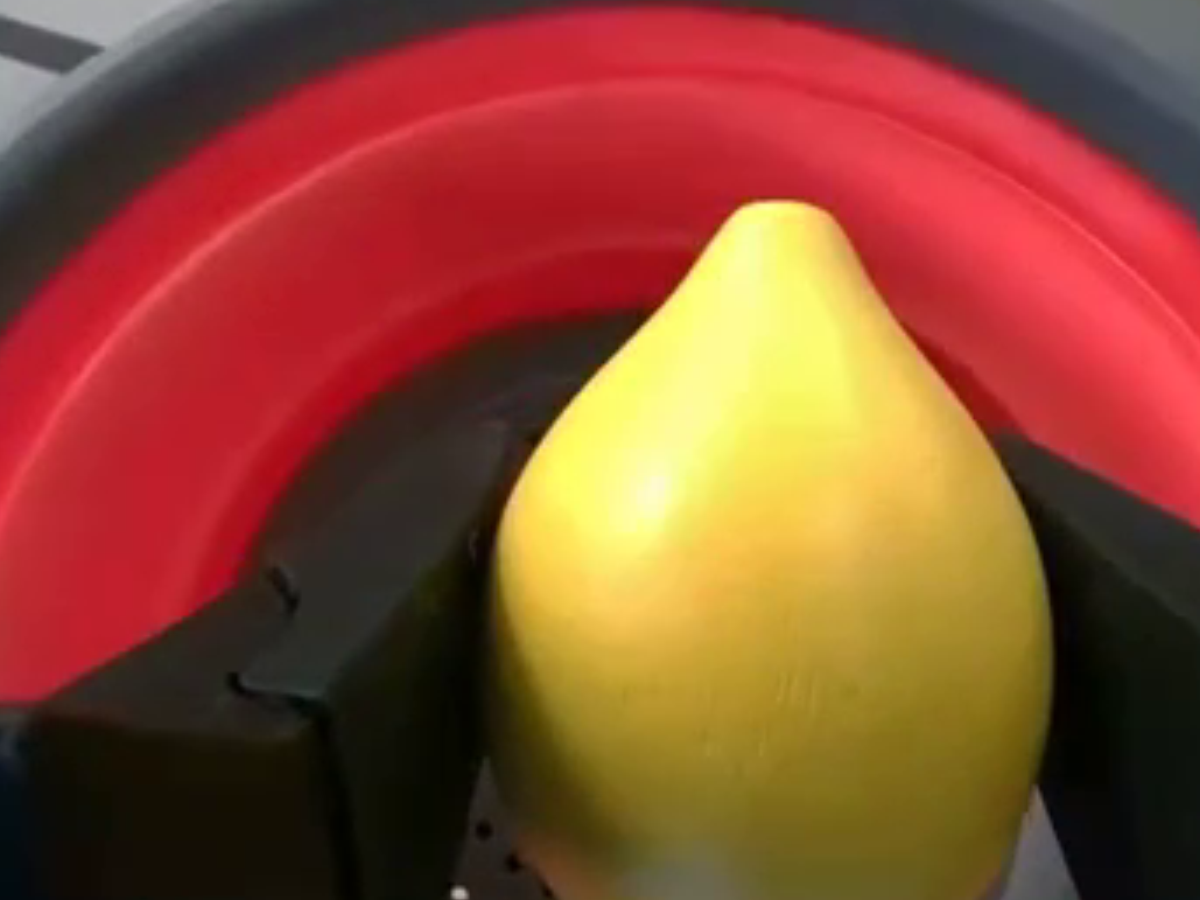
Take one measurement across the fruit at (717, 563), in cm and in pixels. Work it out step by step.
Physical size ≈ 3.9 cm
Edges: (495, 563), (1037, 563)
Size in pixels = 1037 - 495 = 542 px
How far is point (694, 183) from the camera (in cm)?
17.5
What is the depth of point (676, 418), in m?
0.08
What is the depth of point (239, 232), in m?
0.16
